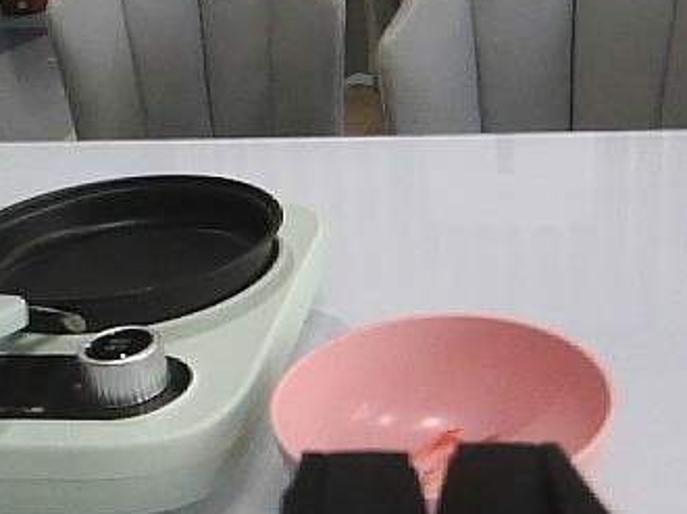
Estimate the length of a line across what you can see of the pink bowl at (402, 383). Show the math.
Real span ~ 13.3 cm
Edge pixels: (275, 433), (605, 375)
Apparent span = sqrt((605 - 275)**2 + (433 - 375)**2) = 335 px
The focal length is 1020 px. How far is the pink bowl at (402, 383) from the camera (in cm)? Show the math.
Distance = focal length * real span / apparent span = 1020 * 13.3 / 335 = 40.5 cm
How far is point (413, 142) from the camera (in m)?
0.905
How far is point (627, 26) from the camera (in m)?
1.304
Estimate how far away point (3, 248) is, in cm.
54.0
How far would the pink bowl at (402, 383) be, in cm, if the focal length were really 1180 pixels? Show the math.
Distance = focal length * real span / apparent span = 1180 * 13.3 / 335 = 46.8 cm
